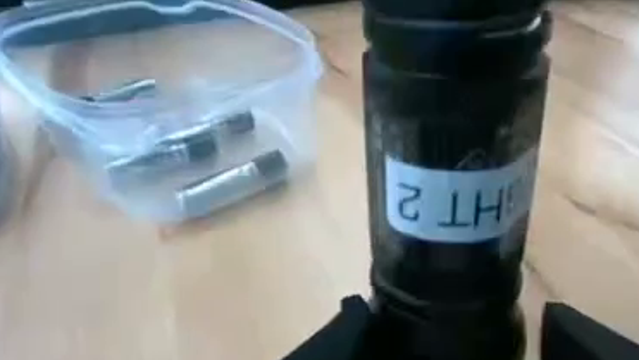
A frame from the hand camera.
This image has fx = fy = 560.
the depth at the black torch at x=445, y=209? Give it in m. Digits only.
0.076

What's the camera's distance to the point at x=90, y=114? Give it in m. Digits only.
0.187

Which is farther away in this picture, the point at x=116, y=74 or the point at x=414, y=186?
point at x=116, y=74

